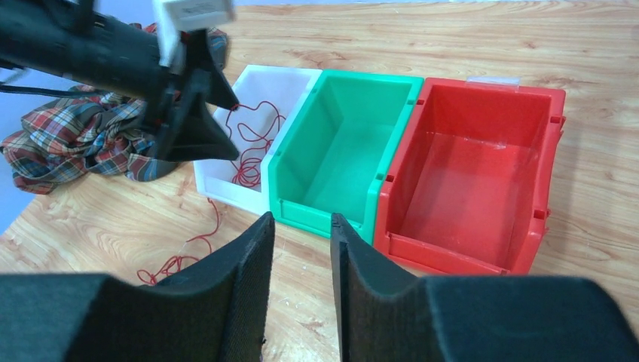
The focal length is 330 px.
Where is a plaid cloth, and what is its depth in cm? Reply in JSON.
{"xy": [78, 139], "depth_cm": 52.3}
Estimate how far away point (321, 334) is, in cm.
31.1
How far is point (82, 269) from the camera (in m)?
0.46
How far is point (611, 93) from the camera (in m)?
0.34
